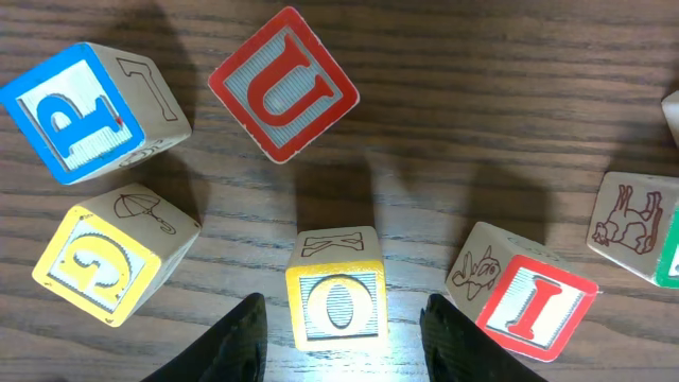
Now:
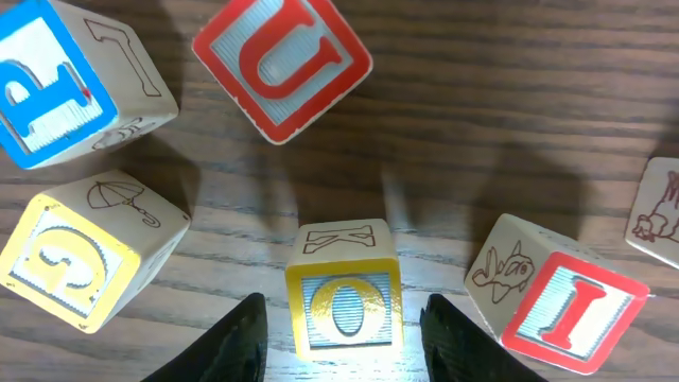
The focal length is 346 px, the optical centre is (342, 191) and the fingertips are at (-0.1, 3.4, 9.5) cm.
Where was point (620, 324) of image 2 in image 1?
[574, 317]
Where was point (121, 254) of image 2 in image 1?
[144, 257]
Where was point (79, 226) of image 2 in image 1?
[108, 233]
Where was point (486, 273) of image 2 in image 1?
[463, 274]
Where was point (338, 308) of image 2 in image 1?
[332, 304]
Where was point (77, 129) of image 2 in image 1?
[110, 151]
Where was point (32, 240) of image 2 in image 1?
[67, 245]
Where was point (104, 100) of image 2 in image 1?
[133, 126]
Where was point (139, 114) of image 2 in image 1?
[161, 136]
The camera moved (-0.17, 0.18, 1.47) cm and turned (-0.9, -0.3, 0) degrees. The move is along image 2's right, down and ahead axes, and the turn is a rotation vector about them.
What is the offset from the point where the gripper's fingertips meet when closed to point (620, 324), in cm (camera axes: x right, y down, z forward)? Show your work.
Match in image 1: (574, 317)
Lens distortion: small
Corrected for the turn = (574, 317) rotated by (0.9, 0.3, 0) degrees = (575, 311)
Disparity in x = 575 - 620 = -45 px
Pixels from centre = 575 - 342 = 233 px
Depth = (focal length * move right - pixels from centre * move ahead) / disparity = (346 * (-0.17) - 233 * 1.47) / (-45) = (-58.82 - 342.51) / (-45) = -401.33 / (-45) = 8.9 cm
Right of the camera = (x - centre x) * depth / focal length = (620 - 342) * 8.9 / 346 = 7.2 cm
Down from the camera = (y - centre y) * depth / focal length = (324 - 191) * 8.9 / 346 = 3.4 cm
From the fingertips = (right, down, depth) - fingertips = (7.2, 3.4, 8.9) - (-0.1, 3.4, 9.5) = (7.3, 0.0, -0.6) cm
Between the fingers? no
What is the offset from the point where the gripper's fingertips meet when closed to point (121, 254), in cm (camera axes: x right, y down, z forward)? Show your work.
Match in image 1: (144, 257)
Lens distortion: small
Corrected for the turn = (144, 257) rotated by (0.9, 0.3, 0) degrees = (147, 251)
Disparity in x = 147 - 121 = 26 px
Pixels from centre = 147 - 342 = -195 px
Depth = (focal length * move right - pixels from centre * move ahead) / disparity = (346 * (-0.17) - (-195) * 1.47) / 26 = (-58.82 - (-286.65)) / 26 = 227.83 / 26 = 8.8 cm
Right of the camera = (x - centre x) * depth / focal length = (121 - 342) * 8.8 / 346 = -5.6 cm
Down from the camera = (y - centre y) * depth / focal length = (254 - 191) * 8.8 / 346 = 1.6 cm
From the fingertips = (right, down, depth) - fingertips = (-5.6, 1.6, 8.8) - (-0.1, 3.4, 9.5) = (-5.5, -1.8, -0.7) cm
Between the fingers? no
